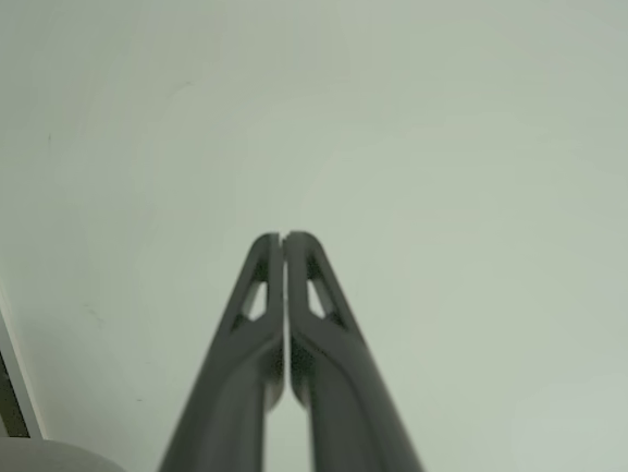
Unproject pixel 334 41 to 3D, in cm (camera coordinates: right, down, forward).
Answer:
(2.4, -22.0, 59.4)

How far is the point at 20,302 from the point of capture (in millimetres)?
771

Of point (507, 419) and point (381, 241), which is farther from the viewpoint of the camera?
point (507, 419)

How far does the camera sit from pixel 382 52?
0.604 meters

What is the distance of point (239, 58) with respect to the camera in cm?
59.7

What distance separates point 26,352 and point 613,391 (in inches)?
37.52

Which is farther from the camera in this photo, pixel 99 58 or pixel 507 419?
pixel 507 419

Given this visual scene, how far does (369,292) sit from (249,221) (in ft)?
0.678

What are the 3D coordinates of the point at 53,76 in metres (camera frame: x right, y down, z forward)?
(-0.309, -0.189, 0.597)

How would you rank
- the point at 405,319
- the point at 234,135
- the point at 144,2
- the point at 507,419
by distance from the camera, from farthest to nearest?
the point at 507,419
the point at 405,319
the point at 234,135
the point at 144,2

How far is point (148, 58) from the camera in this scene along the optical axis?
0.591 metres

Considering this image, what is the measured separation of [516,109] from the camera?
64.7 cm

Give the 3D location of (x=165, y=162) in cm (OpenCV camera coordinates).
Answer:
(-18.9, -9.3, 66.2)

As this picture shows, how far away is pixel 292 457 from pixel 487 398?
0.332 metres

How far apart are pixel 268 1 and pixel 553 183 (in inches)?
16.79

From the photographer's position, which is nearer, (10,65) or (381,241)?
(10,65)

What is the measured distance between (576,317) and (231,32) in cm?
64.1

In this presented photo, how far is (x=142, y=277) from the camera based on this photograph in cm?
75.5

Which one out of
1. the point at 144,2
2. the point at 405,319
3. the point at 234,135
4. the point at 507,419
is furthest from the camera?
the point at 507,419

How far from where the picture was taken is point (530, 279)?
30.74 inches

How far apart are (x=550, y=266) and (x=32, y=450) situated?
740 mm

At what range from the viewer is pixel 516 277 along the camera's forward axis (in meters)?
0.778

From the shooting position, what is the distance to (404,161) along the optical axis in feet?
2.218
